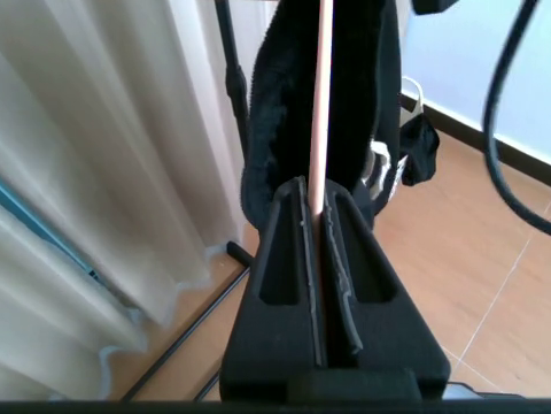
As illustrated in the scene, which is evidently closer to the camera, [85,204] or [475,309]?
[85,204]

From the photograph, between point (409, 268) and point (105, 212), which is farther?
point (409, 268)

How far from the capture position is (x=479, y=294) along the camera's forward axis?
1212 mm

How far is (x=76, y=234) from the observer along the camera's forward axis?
0.84m

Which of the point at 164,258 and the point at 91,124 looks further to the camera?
the point at 164,258

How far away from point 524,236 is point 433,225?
31.6 centimetres

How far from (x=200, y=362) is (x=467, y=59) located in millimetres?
1468

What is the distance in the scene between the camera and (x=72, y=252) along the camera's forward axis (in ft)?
2.98

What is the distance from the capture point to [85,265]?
956 millimetres

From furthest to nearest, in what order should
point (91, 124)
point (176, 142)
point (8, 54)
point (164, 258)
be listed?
point (164, 258), point (176, 142), point (91, 124), point (8, 54)

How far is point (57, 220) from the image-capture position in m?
0.80

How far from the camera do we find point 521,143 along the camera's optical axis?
1442 millimetres

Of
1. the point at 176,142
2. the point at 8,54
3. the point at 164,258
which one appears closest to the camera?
the point at 8,54

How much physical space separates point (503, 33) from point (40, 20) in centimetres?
137.4

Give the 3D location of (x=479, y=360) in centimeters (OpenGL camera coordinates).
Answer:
(60.7, -45.8, -109.1)

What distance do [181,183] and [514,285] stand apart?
1.12 metres

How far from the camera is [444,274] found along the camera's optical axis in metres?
1.27

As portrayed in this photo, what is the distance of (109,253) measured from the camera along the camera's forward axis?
96.4cm

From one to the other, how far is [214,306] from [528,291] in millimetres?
1048

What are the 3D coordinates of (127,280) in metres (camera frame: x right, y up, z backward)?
(-0.415, -0.206, -1.059)

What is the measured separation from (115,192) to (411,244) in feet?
3.29

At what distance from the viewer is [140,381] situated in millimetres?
1158

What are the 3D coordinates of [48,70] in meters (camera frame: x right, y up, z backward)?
(-0.377, 0.226, -0.626)
